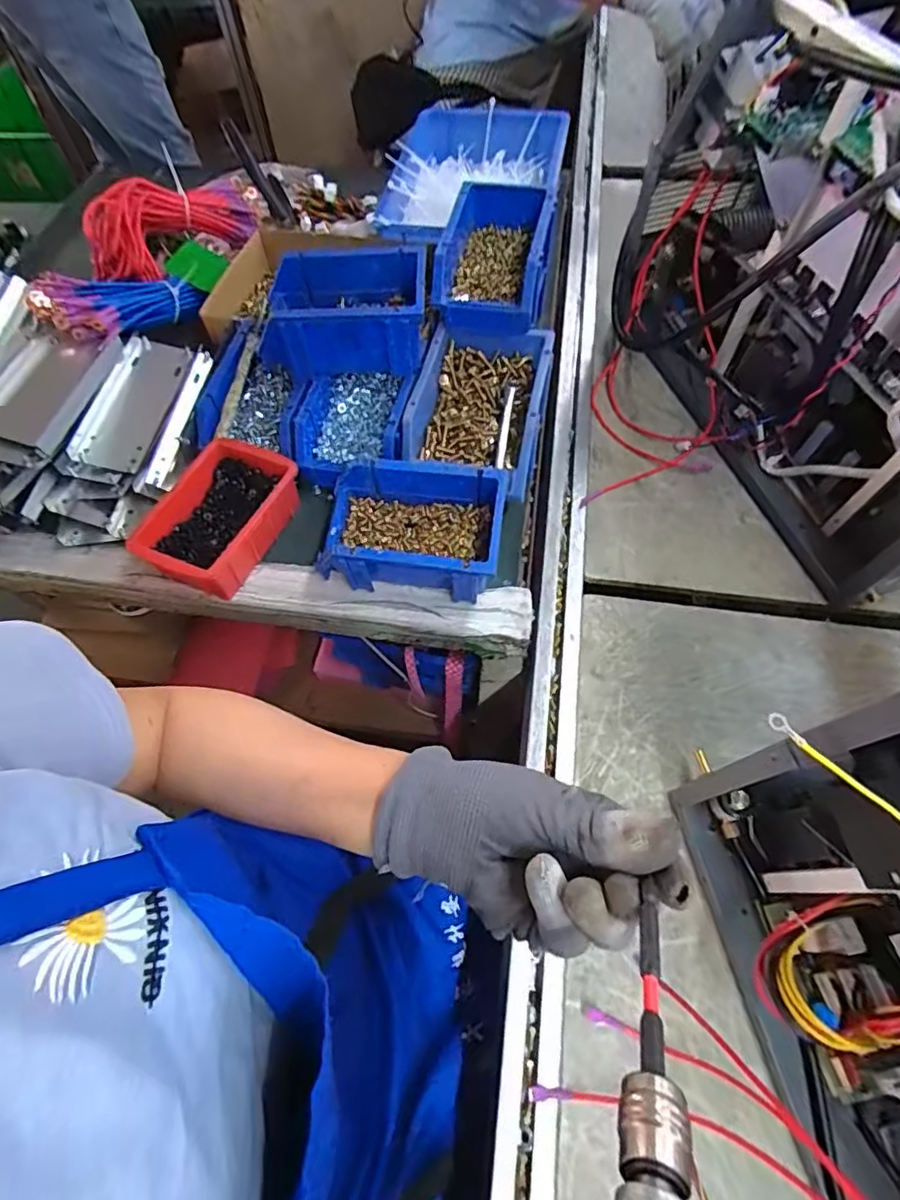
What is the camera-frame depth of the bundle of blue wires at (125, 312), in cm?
62.6
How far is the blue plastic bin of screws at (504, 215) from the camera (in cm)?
58.4
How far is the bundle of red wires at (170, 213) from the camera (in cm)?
69.0
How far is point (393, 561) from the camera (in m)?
0.474
